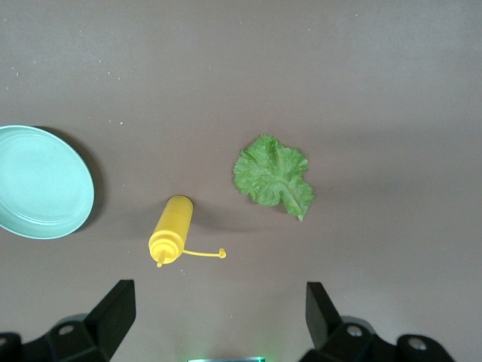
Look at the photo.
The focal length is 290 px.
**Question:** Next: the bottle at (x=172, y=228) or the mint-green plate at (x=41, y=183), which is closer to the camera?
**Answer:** bottle

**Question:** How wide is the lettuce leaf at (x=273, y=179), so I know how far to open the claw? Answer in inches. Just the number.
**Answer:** 6

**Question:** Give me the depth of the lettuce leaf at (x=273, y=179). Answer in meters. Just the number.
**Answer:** 0.50

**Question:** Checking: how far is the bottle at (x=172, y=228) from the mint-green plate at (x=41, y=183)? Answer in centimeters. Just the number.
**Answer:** 28

